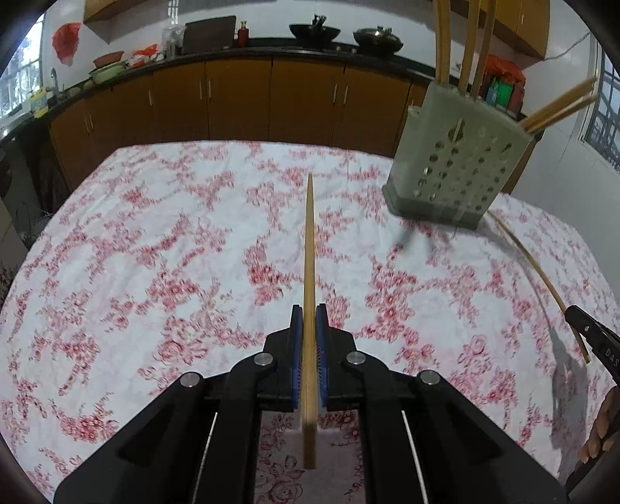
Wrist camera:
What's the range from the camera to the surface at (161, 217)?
About 20.0 cm from the camera.
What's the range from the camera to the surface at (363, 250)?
About 20.1 cm from the camera.
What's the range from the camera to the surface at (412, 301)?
About 17.1 cm from the camera.
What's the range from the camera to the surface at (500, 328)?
About 15.7 cm from the camera.
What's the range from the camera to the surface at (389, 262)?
About 19.5 cm from the camera.
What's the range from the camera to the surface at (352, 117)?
About 118.3 cm from the camera.
